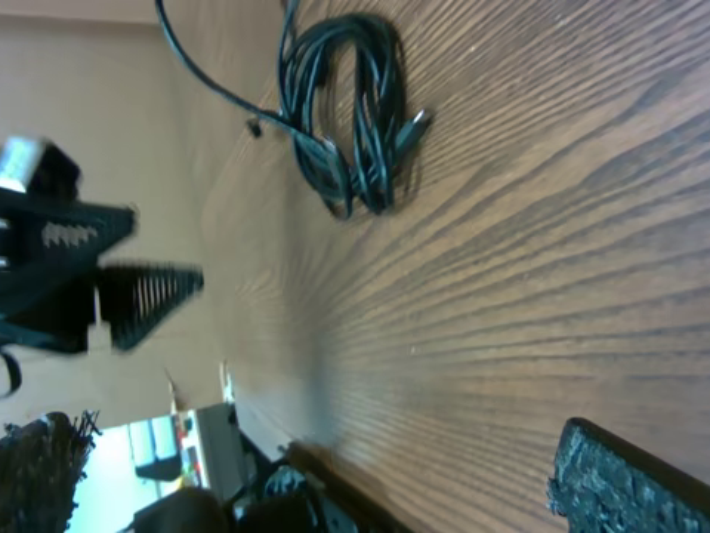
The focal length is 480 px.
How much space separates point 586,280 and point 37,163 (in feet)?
1.030

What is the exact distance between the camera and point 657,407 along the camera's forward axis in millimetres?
154

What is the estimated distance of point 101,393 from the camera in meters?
0.842

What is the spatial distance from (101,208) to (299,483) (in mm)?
306

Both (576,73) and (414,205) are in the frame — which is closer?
(576,73)

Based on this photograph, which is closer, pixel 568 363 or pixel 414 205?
pixel 568 363

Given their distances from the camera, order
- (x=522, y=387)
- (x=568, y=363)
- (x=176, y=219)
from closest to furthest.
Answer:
1. (x=568, y=363)
2. (x=522, y=387)
3. (x=176, y=219)

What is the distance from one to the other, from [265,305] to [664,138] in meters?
0.479

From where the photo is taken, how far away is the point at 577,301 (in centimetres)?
17.4

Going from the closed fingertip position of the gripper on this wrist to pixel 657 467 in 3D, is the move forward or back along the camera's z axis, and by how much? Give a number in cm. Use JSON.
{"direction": "back", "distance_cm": 2.0}

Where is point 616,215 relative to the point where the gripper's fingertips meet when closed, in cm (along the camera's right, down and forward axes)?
(8.8, -5.1, 6.1)

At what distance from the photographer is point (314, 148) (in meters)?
0.322

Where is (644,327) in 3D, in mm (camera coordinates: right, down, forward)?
(89, 19, 154)

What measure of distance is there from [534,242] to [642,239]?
1.67 inches

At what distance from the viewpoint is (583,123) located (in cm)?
16.0

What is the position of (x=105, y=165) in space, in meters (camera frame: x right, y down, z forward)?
(-0.490, -0.199, 0.909)

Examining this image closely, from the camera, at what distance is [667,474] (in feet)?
0.237

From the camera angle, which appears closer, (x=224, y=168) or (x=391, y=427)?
(x=391, y=427)

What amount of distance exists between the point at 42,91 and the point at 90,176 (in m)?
0.185

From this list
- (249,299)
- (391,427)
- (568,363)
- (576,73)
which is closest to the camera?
(576,73)

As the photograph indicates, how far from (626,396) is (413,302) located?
0.412 ft

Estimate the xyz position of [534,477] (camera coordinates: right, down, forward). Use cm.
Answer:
(7.6, 8.9, 20.7)

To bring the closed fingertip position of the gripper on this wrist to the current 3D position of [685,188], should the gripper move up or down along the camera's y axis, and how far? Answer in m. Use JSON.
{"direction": "up", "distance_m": 0.056}

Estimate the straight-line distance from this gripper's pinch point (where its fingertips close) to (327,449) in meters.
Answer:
0.377

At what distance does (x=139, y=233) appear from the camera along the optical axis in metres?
0.920

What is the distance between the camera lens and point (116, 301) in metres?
0.329

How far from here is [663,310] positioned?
0.147 metres
